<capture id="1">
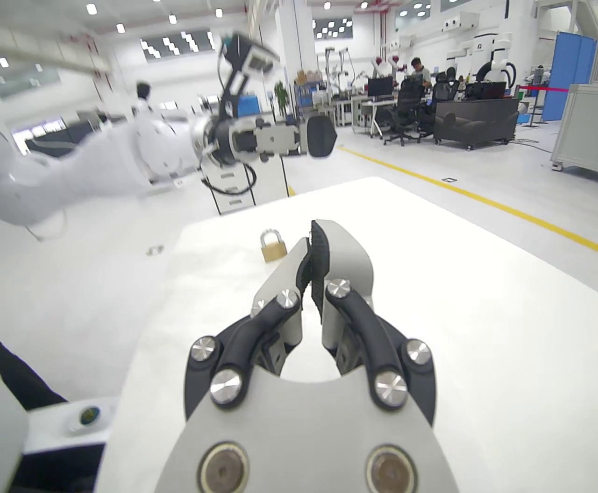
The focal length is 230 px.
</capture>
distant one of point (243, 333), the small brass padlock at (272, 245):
the small brass padlock at (272, 245)
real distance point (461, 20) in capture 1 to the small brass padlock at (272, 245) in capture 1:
7.5 m
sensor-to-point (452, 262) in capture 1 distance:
0.3 m
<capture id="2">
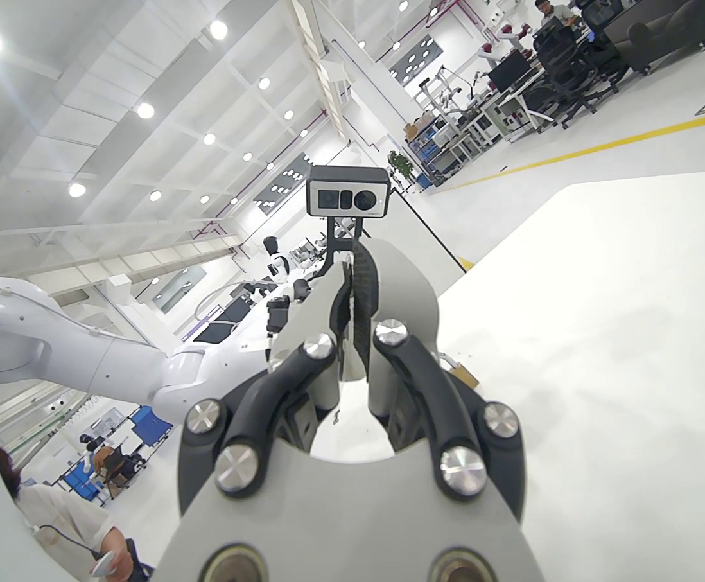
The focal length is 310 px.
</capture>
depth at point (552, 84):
3.4 m
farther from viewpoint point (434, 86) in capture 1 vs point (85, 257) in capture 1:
point (434, 86) in capture 1
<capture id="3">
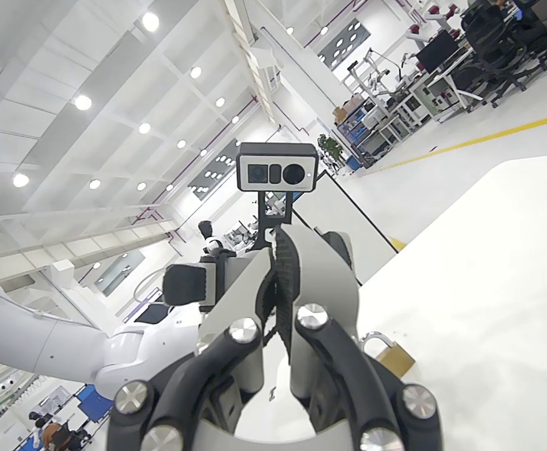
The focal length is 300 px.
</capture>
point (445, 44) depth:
4.1 m
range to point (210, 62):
5.4 m
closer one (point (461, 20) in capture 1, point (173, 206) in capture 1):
point (173, 206) in capture 1
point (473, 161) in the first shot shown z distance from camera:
2.8 m
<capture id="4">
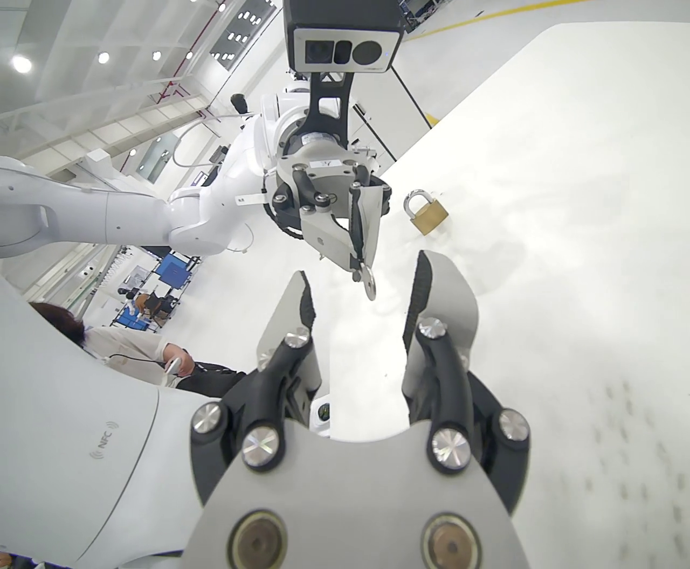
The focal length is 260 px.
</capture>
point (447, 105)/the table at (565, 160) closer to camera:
the table at (565, 160)
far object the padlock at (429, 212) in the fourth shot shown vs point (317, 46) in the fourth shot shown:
the padlock at (429, 212) in the fourth shot shown
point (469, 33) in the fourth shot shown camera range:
3.0 m
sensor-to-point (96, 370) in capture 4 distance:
0.3 m
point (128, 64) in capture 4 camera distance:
4.0 m
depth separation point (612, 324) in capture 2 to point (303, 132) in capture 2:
6.0 m
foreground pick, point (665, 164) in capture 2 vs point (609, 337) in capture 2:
point (609, 337) in capture 2
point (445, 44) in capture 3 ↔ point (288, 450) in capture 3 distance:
5.3 m
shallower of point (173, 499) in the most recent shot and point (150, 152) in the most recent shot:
point (173, 499) in the most recent shot
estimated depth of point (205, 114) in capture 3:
6.1 m
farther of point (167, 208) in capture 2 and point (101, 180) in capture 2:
point (167, 208) in capture 2
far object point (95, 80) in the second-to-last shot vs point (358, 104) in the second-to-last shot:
point (358, 104) in the second-to-last shot
